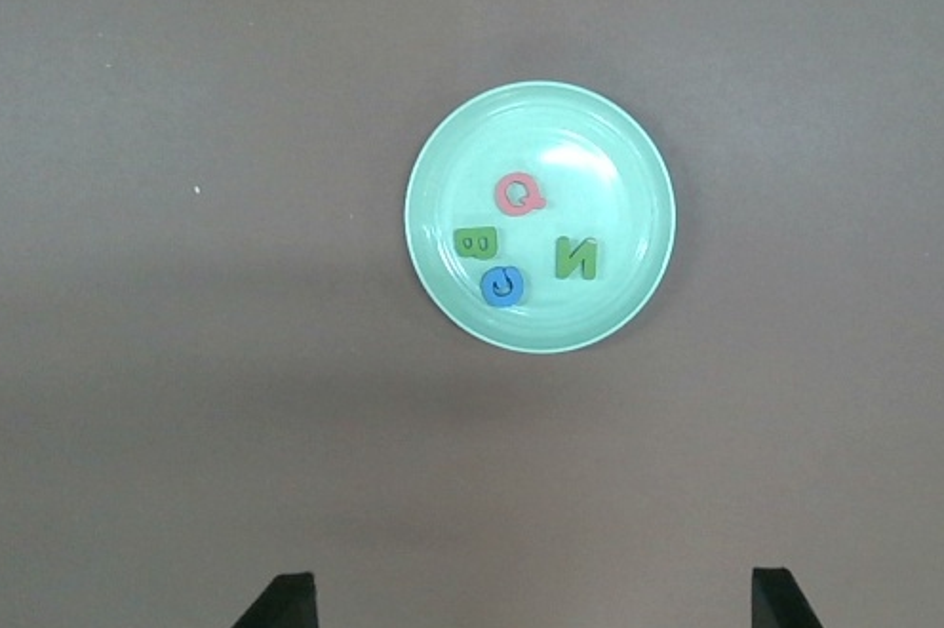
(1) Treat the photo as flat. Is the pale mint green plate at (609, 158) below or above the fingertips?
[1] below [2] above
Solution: 2
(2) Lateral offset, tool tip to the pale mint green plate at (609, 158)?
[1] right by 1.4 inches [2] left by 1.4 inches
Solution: 1
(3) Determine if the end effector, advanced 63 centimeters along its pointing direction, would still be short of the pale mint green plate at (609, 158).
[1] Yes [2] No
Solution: 2
